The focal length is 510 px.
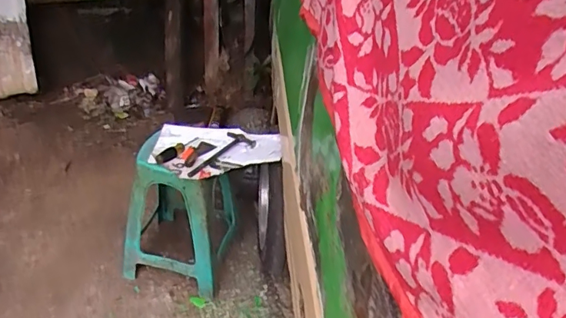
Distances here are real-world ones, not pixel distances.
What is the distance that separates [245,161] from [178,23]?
51.13 inches

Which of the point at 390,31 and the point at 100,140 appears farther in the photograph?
the point at 100,140

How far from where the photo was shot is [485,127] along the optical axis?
1.253 ft

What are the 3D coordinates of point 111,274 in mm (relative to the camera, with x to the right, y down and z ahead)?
(-573, 386, 1696)

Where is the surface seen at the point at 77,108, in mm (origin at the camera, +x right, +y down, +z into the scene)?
(-990, -242, 2451)

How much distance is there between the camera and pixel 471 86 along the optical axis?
458 millimetres

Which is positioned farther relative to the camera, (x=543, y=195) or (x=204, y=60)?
(x=204, y=60)

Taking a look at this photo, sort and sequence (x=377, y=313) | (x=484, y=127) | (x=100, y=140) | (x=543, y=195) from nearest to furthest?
(x=543, y=195)
(x=484, y=127)
(x=377, y=313)
(x=100, y=140)

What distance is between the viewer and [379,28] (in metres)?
0.722

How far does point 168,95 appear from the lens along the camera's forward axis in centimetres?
259.8

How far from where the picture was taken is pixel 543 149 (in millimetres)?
303

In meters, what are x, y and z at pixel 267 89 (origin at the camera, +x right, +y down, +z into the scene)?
(-0.079, -0.347, 2.539)

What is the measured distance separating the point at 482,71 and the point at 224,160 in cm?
110.8

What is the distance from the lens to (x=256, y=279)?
1.753 metres

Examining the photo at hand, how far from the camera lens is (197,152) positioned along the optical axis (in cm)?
153.7

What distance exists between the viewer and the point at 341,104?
0.749 m

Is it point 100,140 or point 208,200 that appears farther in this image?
point 100,140

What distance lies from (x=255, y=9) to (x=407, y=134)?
188.6 cm

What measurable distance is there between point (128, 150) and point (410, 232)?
82.46 inches

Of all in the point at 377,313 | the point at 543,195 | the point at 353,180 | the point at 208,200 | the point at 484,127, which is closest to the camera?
the point at 543,195

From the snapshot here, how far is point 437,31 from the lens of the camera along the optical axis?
55.9 cm

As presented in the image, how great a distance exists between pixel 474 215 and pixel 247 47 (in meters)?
2.130

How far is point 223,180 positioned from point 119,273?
0.457m
